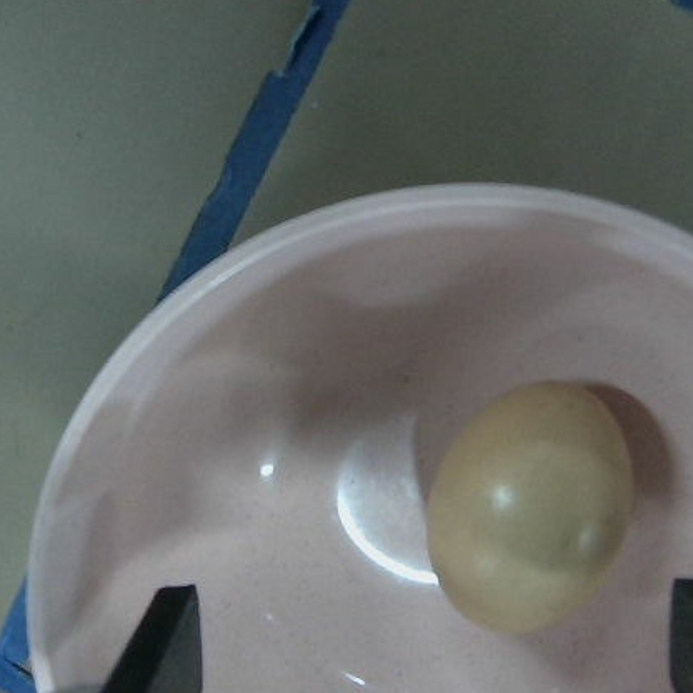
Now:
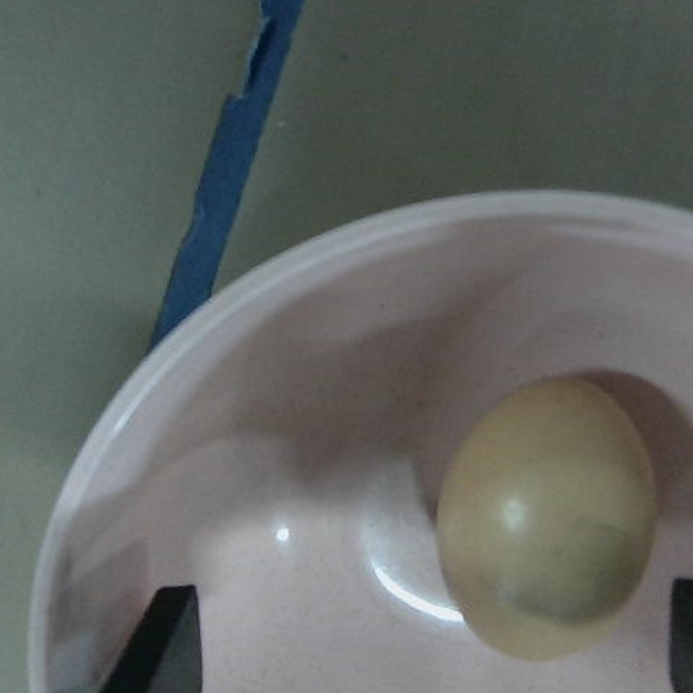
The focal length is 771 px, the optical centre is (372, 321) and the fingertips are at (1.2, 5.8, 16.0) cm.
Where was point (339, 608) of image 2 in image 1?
[305, 557]
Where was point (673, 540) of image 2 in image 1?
[640, 541]
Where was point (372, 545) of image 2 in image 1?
[344, 503]
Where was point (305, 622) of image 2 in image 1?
[272, 565]
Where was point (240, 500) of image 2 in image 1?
[233, 439]
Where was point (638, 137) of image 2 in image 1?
[639, 166]
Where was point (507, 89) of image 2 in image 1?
[525, 103]
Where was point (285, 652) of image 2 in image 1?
[249, 591]
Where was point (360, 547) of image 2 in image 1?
[333, 503]
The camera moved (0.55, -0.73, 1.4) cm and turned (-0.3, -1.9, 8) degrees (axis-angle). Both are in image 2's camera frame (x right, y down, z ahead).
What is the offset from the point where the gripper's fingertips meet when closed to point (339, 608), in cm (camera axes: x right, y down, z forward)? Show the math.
In image 1: (305, 557)
Lens distortion: small
Corrected for the turn = (305, 557) rotated by (0.3, 1.9, -8) degrees = (364, 557)
Parallax in y = 557 - 608 = -51 px
Pixels from centre = 557 - 321 = 236 px
Depth = (focal length * move down - pixels from centre * move ahead) / parallax = (771 * (-0.73) - 236 * 1.4) / (-51) = (-562.83 - 330.4) / (-51) = -893.23 / (-51) = 17.5 cm
Right of the camera = (x - centre x) * depth / focal length = (339 - 372) * 17.5 / 771 = -0.7 cm
Down from the camera = (y - centre y) * depth / focal length = (608 - 321) * 17.5 / 771 = 6.5 cm
From the fingertips = (right, down, depth) - fingertips = (-0.7, 6.5, 17.5) - (1.2, 5.8, 16.0) = (-1.9, 0.7, 1.5) cm
Between the fingers? maybe
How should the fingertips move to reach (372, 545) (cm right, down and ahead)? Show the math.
In image 1: (344, 503)
Lens distortion: small
Corrected for the turn = (344, 503) rotated by (0.3, 1.9, -8) degrees = (395, 499)
Parallax in y = 499 - 545 = -46 px
Pixels from centre = 499 - 321 = 178 px
Depth = (focal length * move down - pixels from centre * move ahead) / parallax = (771 * (-0.73) - 178 * 1.4) / (-46) = (-562.83 - 249.2) / (-46) = -812.03 / (-46) = 17.7 cm
Right of the camera = (x - centre x) * depth / focal length = (372 - 372) * 17.7 / 771 = 0.0 cm
Down from the camera = (y - centre y) * depth / focal length = (545 - 321) * 17.7 / 771 = 5.1 cm
From the fingertips = (right, down, depth) - fingertips = (0.0, 5.1, 17.7) - (1.2, 5.8, 16.0) = (-1.2, -0.7, 1.7) cm
Between the fingers? no
